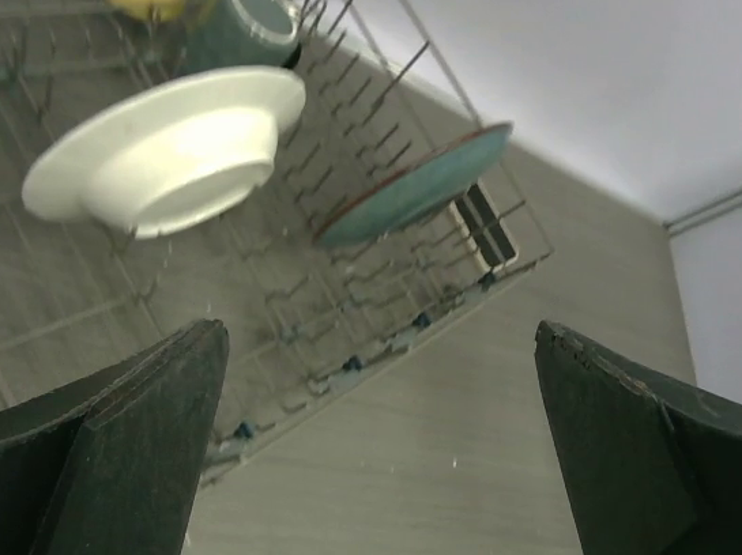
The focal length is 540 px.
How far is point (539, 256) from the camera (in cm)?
78.6
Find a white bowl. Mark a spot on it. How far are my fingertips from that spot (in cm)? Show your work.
Where the fingertips would meet: pixel (380, 329), depth ≈ 14.9 cm
White bowl: pixel (165, 159), depth ≈ 32.7 cm
Ahead = object depth - fingertip depth = 32.7 - 14.9 = 17.8 cm
Right of the fingertips ≈ -13.6 cm
Down from the fingertips ≈ -8.2 cm
Total distance = sqrt(ahead^2 + right^2 + down^2) = sqrt(17.8^2 + (-13.6)^2 + (-8.2)^2) = 23.9 cm
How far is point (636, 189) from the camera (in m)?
1.01
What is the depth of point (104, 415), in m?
0.09
